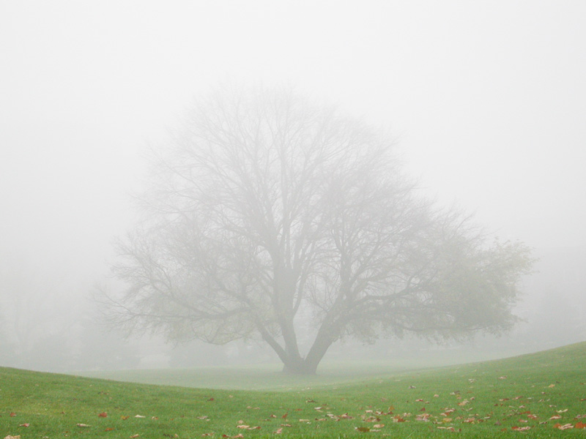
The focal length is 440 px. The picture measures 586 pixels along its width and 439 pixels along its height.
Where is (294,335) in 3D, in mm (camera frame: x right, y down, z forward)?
(68, 7216, 27281)

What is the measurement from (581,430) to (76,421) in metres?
8.96

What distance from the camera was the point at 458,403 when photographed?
427 inches

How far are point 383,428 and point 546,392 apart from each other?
17.6ft

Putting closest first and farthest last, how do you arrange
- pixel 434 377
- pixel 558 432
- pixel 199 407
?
pixel 558 432 < pixel 199 407 < pixel 434 377

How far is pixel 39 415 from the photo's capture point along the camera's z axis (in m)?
8.88

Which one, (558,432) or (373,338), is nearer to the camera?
(558,432)

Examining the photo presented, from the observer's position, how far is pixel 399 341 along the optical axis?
5894 centimetres

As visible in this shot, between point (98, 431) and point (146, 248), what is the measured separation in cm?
1758

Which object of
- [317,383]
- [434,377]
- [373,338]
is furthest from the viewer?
[373,338]

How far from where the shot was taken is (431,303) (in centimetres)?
2472

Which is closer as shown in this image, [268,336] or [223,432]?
[223,432]

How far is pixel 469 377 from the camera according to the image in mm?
16234

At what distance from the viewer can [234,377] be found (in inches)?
1099

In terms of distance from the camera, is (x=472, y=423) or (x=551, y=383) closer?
(x=472, y=423)

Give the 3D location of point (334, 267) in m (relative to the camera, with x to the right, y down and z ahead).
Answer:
(2.47, 2.87, 26.25)

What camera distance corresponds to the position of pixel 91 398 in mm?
10852

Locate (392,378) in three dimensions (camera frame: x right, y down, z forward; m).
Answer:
(4.56, 7.32, 20.16)

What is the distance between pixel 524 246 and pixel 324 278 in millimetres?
11741

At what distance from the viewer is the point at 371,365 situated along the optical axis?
4078cm

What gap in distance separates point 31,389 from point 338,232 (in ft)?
57.3

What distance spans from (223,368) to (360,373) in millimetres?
13788

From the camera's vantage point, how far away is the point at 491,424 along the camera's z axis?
8328 mm
